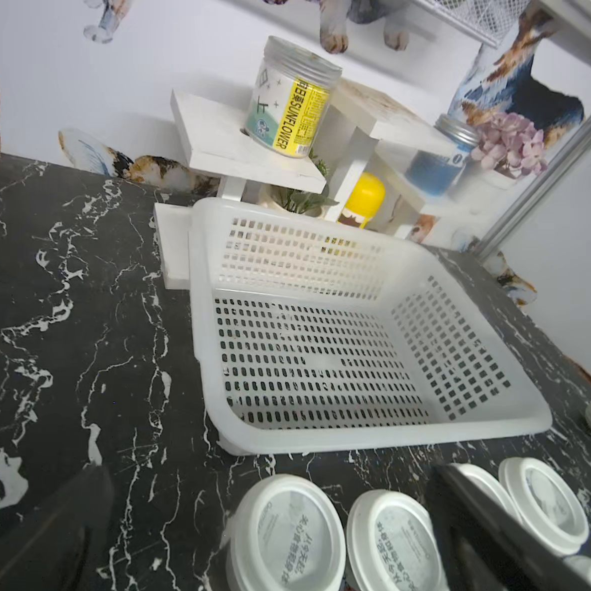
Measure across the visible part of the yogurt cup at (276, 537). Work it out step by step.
Real span ≈ 7.0 cm
Opposite edges: (229, 537), (344, 537)
Apparent span = 344 - 229 = 115 px
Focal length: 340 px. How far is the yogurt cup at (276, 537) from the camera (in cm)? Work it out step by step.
Distance from the camera = focal length × real span / apparent span = 340 × 7.0 / 115 = 20.7 cm
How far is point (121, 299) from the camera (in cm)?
36.6
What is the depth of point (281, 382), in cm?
35.6
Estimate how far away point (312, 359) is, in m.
0.394
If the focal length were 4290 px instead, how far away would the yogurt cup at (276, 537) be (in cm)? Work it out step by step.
Distance from the camera = focal length × real span / apparent span = 4290 × 7.0 / 115 = 261.1 cm
